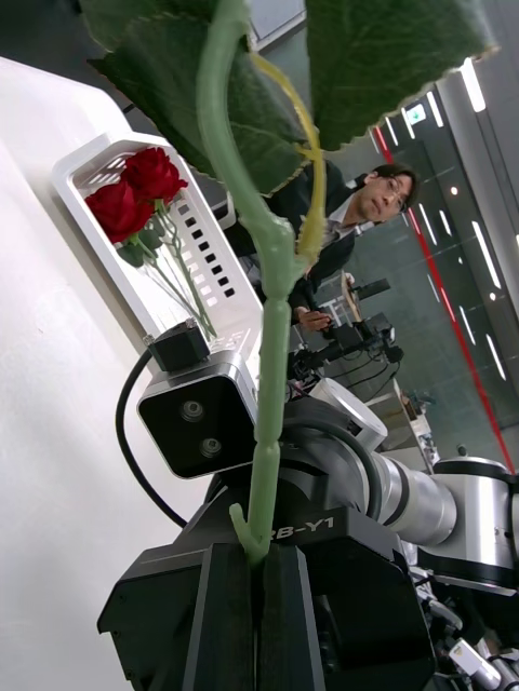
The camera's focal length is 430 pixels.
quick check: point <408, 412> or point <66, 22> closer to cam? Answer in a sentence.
Point <66, 22> is nearer.
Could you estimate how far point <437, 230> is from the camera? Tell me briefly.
Looks like 481 centimeters.
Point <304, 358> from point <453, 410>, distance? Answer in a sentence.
I get 485 centimeters.
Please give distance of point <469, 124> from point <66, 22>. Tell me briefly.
roughly 380 centimeters
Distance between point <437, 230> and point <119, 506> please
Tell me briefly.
About 510 centimeters.
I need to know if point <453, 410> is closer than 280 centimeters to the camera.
No
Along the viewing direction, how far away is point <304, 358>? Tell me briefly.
About 127 centimeters from the camera.
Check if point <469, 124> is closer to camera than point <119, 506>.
No
